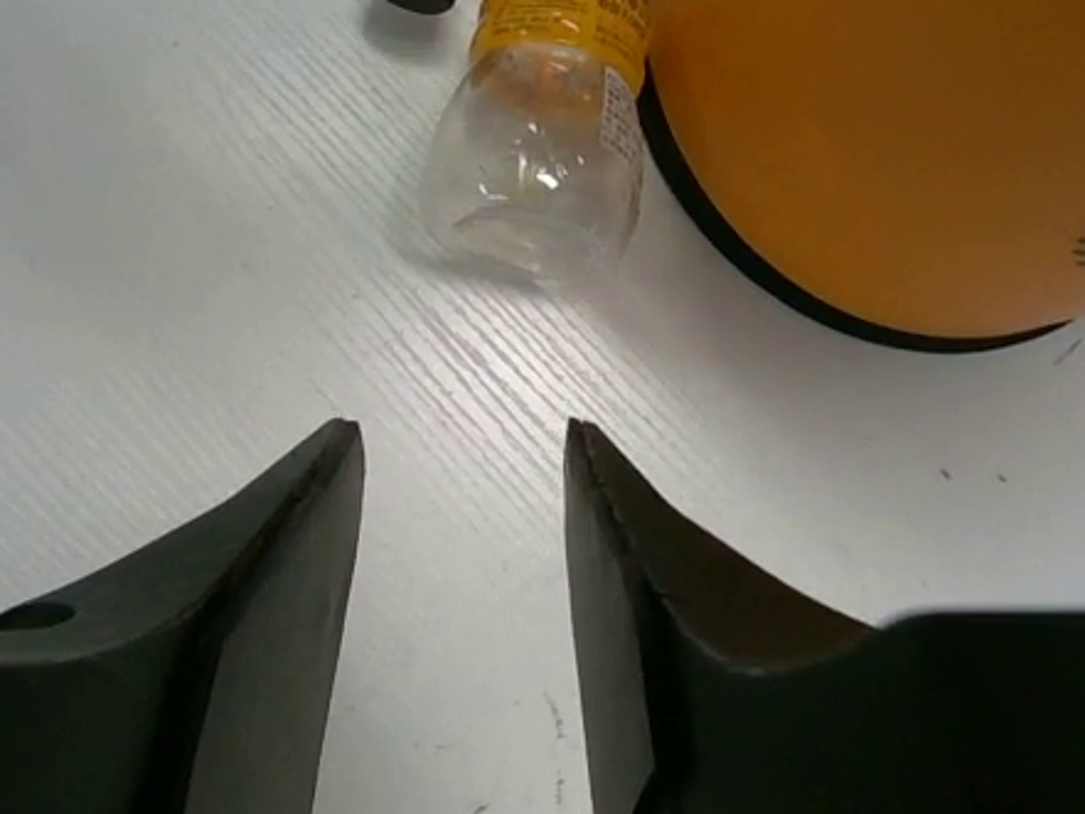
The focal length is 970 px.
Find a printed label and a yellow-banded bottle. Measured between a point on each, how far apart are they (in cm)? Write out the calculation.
Printed label: at (569, 3), depth ≈ 28.8 cm
Yellow-banded bottle: at (532, 185), depth ≈ 28.0 cm
Difference in the image plane ≈ 5.7 cm
Depth difference = 28.8 − 28.0 = 0.8 cm
Straight-line distance = √(difference in the image plane² + depth difference²) = √(5.7² + 0.8²) = 5.8 cm
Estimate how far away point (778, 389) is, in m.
0.34
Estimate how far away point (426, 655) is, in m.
0.30
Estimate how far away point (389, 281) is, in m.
0.32
